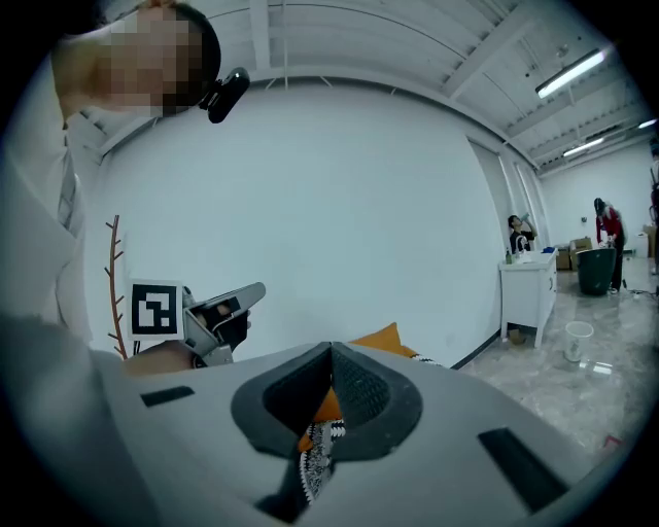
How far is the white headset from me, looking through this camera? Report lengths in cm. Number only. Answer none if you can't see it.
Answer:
none
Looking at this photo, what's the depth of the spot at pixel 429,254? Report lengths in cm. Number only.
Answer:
97.7
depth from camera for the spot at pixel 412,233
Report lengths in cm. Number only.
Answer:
96.0
